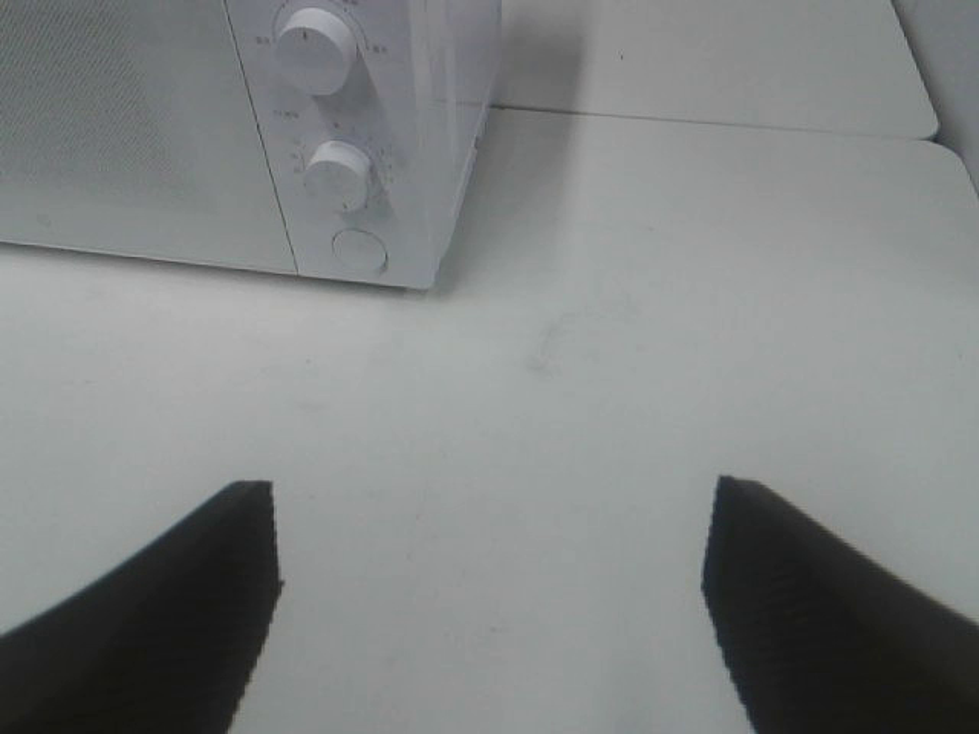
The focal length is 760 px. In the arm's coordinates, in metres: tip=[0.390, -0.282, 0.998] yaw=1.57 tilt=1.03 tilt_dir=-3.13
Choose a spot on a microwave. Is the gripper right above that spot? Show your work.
Microwave: at (269, 136)
Going straight down, the gripper lands: below the picture
Error right in the picture ≈ -0.121 m
Error up in the picture ≈ 0.308 m
Picture right, in the arm's axes = (cos(yaw), sin(yaw)) = (cos(1.57), sin(1.57)) = (0.001, 1.000)
Picture up, in the arm's axes = (-sin(yaw), cos(yaw)) = (-1.000, 0.001)
Move = error right × picture right + error up × picture up = -0.121 × (0.001, 1.000) + 0.308 × (-1.000, 0.001) = (-0.308, -0.121) m
Target = tip + move = (0.390, -0.282) + (-0.308, -0.121) = (0.082, -0.403) m
Distance to move = √((-0.308)² + (-0.121)²) = 0.331 m
Lined up (within 0.02 m)? 0.331 ≥ 0.02, so no
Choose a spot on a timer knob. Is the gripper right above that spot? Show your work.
Timer knob: at (314, 42)
Going straight down, the gripper lands: below the picture
Error right in the picture ≈ -0.081 m
Error up in the picture ≈ 0.287 m
Picture right, in the arm's axes = (cos(yaw), sin(yaw)) = (cos(1.57), sin(1.57)) = (0.001, 1.000)
Picture up, in the arm's axes = (-sin(yaw), cos(yaw)) = (-1.000, 0.001)
Move = error right × picture right + error up × picture up = -0.081 × (0.001, 1.000) + 0.287 × (-1.000, 0.001) = (-0.287, -0.081) m
Target = tip + move = (0.390, -0.282) + (-0.287, -0.081) = (0.103, -0.363) m
Distance to move = √((-0.287)² + (-0.081)²) = 0.298 m
Lined up (within 0.02 m)? 0.298 ≥ 0.02, so no
